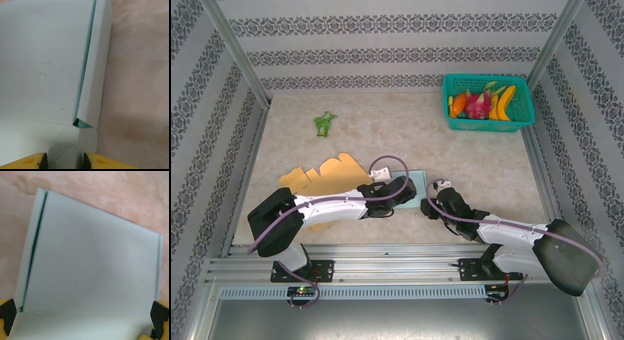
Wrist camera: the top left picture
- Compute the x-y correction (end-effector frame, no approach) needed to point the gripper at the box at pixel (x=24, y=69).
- 2.9 cm left and 4.3 cm up, roughly.
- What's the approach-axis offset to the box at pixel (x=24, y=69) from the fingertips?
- Close to 4.2 cm.
